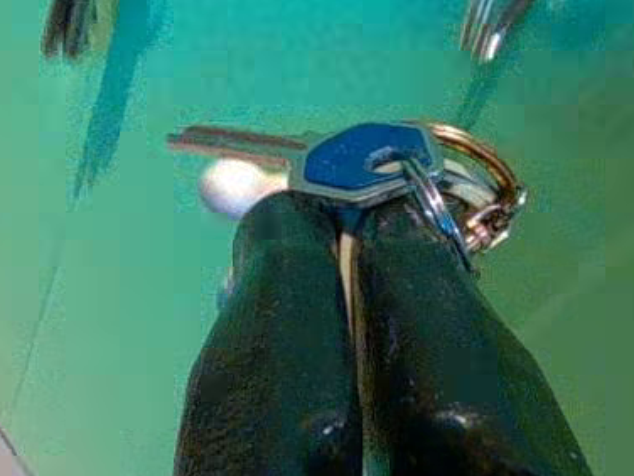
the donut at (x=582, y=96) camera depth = donut not found
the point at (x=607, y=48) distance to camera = 10 cm
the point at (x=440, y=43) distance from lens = 12 cm
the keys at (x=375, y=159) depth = 10 cm
